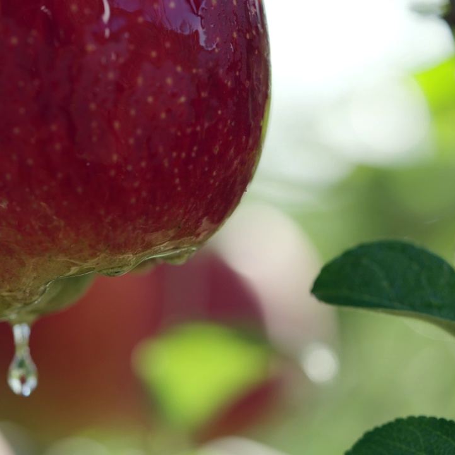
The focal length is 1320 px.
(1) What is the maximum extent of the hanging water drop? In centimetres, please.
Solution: 1.2
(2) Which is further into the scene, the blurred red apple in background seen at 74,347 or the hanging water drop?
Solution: blurred red apple in background
